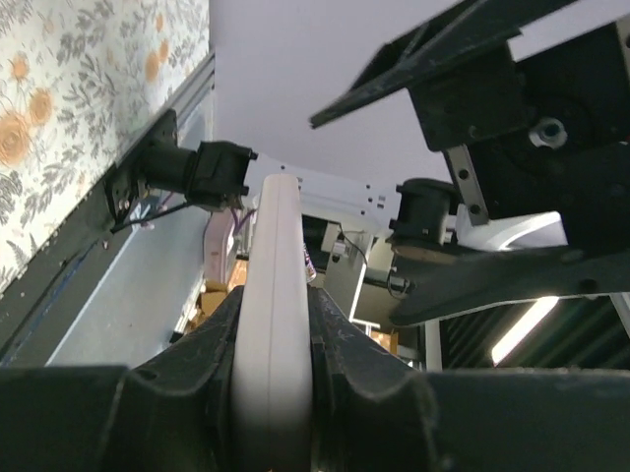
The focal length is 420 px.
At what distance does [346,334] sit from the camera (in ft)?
0.331

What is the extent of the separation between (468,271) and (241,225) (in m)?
0.955

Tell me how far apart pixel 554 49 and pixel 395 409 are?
0.654 ft

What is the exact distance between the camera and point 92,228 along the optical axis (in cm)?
46.2

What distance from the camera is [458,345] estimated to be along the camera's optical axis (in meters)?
4.696

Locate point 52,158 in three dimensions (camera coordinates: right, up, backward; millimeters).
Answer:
(-237, 70, -367)

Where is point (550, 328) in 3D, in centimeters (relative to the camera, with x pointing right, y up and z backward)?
(179.6, -71.3, -332.4)

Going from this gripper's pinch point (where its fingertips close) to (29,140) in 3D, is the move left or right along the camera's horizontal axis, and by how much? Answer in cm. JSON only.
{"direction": "left", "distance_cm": 22.3}

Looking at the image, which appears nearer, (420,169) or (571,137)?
(571,137)

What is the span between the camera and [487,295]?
180 millimetres

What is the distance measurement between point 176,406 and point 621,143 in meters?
0.199

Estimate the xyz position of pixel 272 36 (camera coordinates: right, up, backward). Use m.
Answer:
(-0.076, 0.349, -0.739)

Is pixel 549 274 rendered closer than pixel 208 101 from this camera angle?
Yes

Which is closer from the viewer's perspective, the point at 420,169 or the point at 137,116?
the point at 137,116

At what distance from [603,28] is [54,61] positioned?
0.380 m

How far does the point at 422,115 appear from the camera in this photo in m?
0.221

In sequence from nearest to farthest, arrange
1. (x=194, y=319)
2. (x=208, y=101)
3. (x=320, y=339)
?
(x=320, y=339)
(x=208, y=101)
(x=194, y=319)

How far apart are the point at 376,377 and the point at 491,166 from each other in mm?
183

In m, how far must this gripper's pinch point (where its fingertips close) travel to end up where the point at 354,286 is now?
1.066

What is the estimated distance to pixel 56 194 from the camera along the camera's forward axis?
38.4 cm

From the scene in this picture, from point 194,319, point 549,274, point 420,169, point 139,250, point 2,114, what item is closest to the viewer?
point 549,274

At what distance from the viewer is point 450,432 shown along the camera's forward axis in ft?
0.119

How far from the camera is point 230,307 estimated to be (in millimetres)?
118

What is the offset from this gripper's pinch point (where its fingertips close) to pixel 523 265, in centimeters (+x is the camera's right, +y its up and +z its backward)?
(10.1, 0.8, -3.8)

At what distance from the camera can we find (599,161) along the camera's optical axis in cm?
18.3

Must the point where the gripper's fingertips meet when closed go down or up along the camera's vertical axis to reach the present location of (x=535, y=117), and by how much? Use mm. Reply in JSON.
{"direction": "up", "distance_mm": 75}

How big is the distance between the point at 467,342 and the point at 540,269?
4.751 m
